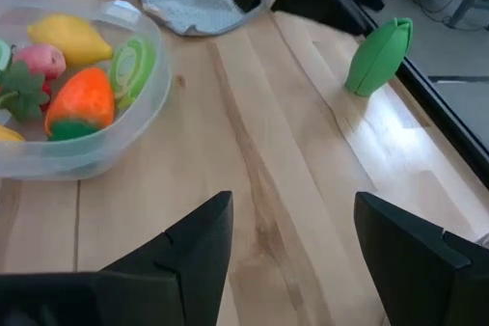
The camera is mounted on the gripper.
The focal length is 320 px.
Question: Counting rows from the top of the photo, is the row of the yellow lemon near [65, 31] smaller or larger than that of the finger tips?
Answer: The row number is smaller for the yellow lemon near [65, 31].

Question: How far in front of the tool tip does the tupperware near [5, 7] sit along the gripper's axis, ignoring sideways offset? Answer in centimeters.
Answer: 19 cm in the pointing direction.

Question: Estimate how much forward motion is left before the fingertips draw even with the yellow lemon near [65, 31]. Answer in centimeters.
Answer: 17 cm in the pointing direction.

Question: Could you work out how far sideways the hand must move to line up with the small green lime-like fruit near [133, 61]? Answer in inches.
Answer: It comes to 5 in to the left.

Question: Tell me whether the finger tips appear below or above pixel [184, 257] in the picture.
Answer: The finger tips appear above pixel [184, 257] in the picture.

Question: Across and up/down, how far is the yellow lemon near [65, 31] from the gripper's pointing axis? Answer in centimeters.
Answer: Shift 18 cm to the left and 6 cm up.

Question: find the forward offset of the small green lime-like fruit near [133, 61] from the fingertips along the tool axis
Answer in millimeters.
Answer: 172 mm more.

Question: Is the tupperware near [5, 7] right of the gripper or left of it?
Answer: Easy: left.

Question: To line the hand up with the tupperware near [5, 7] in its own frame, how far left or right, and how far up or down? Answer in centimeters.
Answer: To center the tupperware near [5, 7] on the tool axis, the gripper moves 23 cm to the left and 8 cm up.

